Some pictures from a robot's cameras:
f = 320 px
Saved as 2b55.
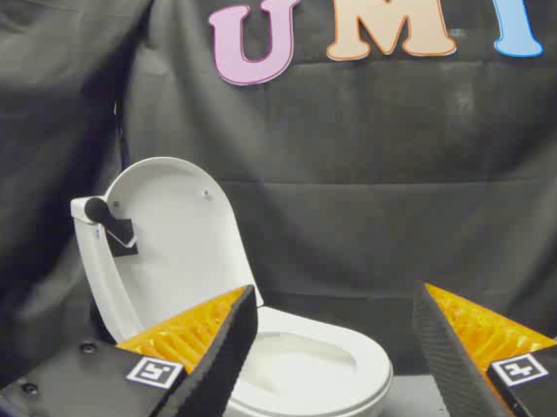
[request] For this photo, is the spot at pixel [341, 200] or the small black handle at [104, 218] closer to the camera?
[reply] The small black handle at [104, 218].
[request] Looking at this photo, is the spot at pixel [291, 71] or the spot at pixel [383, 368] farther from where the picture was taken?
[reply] The spot at pixel [291, 71].
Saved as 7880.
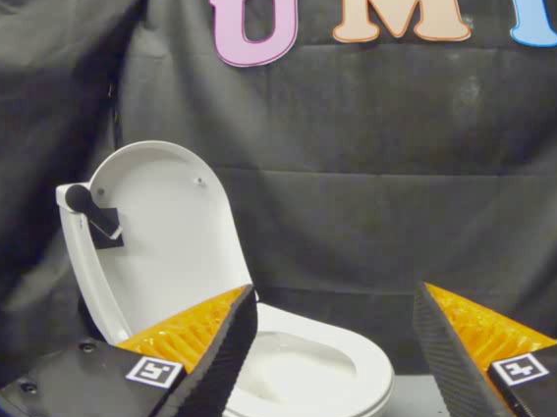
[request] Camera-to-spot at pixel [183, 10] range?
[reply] ~828 millimetres.
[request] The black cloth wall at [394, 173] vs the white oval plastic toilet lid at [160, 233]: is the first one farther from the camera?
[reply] Yes.
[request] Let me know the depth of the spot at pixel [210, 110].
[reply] ~870 millimetres.
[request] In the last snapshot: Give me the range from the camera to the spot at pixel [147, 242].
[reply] ~566 millimetres.
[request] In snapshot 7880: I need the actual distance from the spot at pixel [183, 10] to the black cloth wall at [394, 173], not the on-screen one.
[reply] ~886 millimetres.
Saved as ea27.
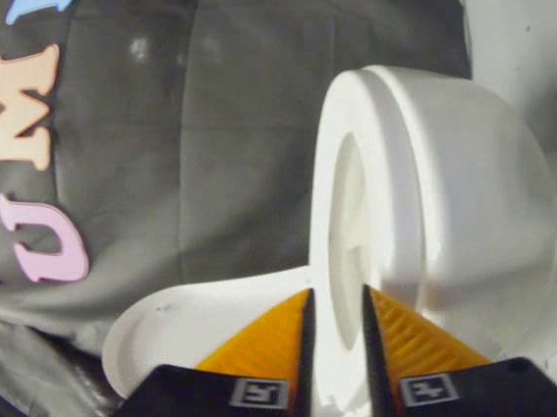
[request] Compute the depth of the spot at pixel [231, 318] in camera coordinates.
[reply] ~500 millimetres.
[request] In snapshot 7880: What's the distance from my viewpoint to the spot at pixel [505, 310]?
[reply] ~720 millimetres.
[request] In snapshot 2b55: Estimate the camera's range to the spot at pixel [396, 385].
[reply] ~663 millimetres.
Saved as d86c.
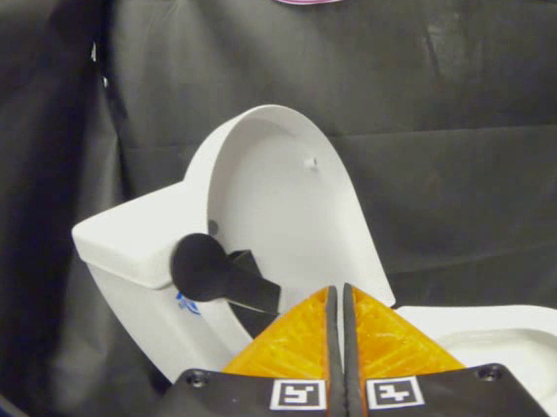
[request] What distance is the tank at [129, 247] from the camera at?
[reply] ~217 millimetres.
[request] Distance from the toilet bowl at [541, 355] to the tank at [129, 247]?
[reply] ~521 millimetres.
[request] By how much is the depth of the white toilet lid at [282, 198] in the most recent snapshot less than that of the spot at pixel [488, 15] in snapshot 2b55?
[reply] 217 millimetres.
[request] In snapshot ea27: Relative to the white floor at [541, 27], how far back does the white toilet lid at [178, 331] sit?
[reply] ~217 millimetres.
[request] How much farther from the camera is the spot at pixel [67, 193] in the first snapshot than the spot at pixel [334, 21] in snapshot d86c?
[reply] 262 millimetres.
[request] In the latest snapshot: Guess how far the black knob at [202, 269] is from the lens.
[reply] ~177 millimetres.
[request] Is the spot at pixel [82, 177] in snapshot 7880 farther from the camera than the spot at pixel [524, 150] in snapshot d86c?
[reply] Yes.
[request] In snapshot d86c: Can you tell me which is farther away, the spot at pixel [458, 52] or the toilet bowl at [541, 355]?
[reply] The spot at pixel [458, 52].
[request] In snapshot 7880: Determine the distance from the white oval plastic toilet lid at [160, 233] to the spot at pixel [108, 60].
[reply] ~711 millimetres.
